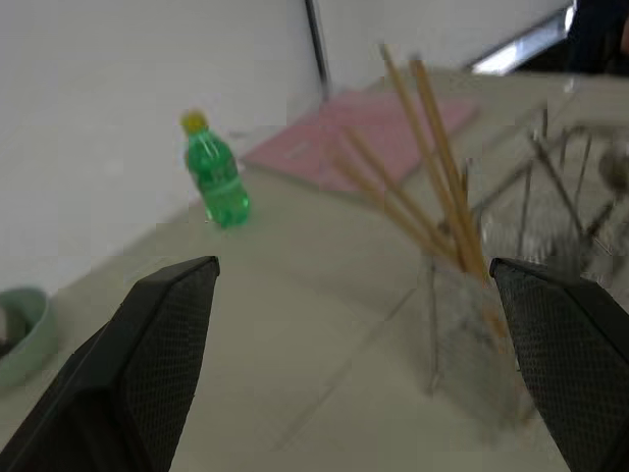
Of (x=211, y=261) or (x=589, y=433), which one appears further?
(x=211, y=261)

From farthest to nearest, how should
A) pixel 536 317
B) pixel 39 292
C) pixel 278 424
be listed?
pixel 39 292 > pixel 278 424 > pixel 536 317

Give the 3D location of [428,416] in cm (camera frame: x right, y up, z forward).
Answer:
(8.8, -13.9, 30.5)

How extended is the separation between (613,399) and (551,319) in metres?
0.019

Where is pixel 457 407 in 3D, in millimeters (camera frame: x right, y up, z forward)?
(109, -132, 303)

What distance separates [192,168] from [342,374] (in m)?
0.319

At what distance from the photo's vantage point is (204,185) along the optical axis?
52.3 centimetres

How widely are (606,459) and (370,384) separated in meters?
0.290

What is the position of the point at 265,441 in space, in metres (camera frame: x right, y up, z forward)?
(-0.040, -0.167, 0.321)

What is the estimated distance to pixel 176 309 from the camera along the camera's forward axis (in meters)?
0.075

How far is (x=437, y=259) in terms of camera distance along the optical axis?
9.42 inches

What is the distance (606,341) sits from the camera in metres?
0.063

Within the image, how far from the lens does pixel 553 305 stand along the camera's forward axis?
77 millimetres

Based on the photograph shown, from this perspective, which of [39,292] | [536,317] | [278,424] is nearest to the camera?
[536,317]

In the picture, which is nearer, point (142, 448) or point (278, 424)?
point (142, 448)

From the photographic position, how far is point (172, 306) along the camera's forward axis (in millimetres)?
74

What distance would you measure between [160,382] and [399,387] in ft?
0.975

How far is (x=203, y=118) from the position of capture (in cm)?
49.8

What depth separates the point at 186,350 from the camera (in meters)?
0.078

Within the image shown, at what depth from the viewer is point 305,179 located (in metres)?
0.609

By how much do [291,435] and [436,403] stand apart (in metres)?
0.119

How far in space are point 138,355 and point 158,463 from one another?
0.066 ft
